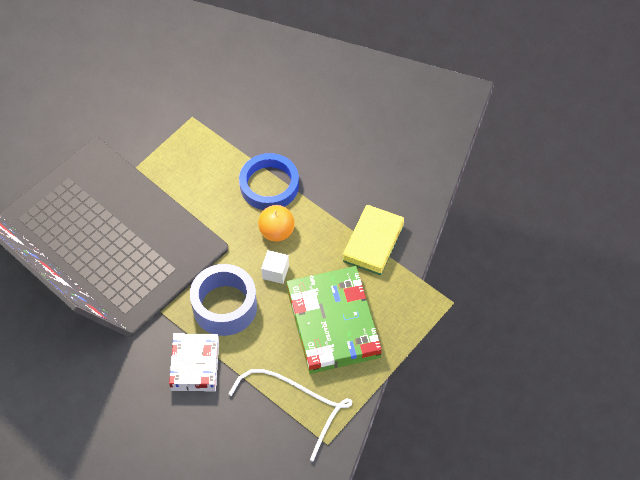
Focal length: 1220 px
Query: What is the distance between the camera and the box near column 333, row 319, in meters? No need to be exact.
Result: 1.9 m
Query: Is pixel column 293, row 227 less than 1 m out from the lens? (Y/N)
Result: N
Query: If you measured straight from the box near column 333, row 319 to pixel column 140, row 309 with a ruler, what would you get, in meters? No need to be exact.
Result: 0.3 m
Query: Checking: how far is pixel column 44, row 177 from my camera right now, in meters? No need to be exact.
Result: 2.1 m
